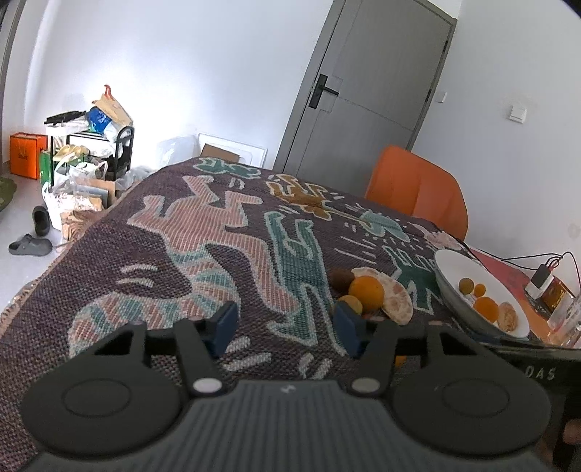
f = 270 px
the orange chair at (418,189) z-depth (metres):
0.90
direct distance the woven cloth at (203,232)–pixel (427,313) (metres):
0.28
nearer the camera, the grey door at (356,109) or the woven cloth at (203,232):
woven cloth
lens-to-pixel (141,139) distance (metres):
1.56
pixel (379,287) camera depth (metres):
0.25
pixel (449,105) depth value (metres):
1.35
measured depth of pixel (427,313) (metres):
0.29
